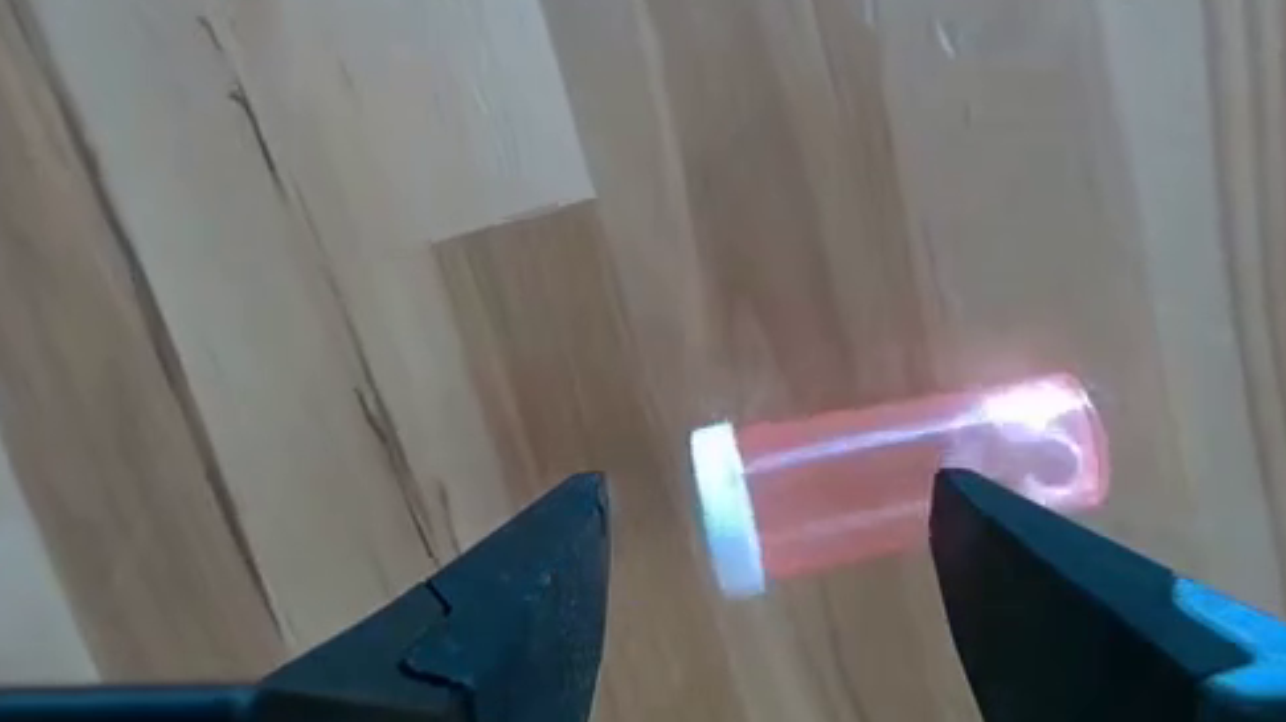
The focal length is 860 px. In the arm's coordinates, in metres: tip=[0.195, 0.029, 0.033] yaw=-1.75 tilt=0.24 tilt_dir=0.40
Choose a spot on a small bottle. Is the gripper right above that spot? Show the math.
Small bottle: pixel (898, 482)
Going straight down, the gripper lands at: (795, 433)
Gap right in the image ~ 0.018 m
Gap up in the image ~ -0.007 m
Image right, in the arm's axes = (cos(yaw), sin(yaw)) = (cos(-1.75), sin(-1.75)) = (-0.178, -0.984)
Image up, in the arm's axes = (-sin(yaw), cos(yaw)) = (0.984, -0.178)
Move = gap right * image right + gap up * image up = 0.018 * (-0.178, -0.984) + (-0.007) * (0.984, -0.178) = (-0.010, -0.016) m
Goal = tip + move = (0.195, 0.029) + (-0.010, -0.016) = (0.185, 0.013) m
Length of the move = sqrt((-0.010)**2 + (-0.016)**2) = 0.019 m
Lined up (within 0.02 m)? 0.019 < 0.02, so yes
